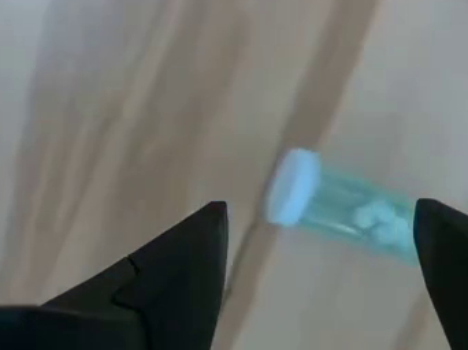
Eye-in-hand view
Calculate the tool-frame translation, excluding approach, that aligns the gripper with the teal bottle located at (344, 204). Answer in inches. Go 0.5 inches right and 0.8 inches down.
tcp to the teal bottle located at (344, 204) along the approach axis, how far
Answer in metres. About 0.049 metres, forward only.
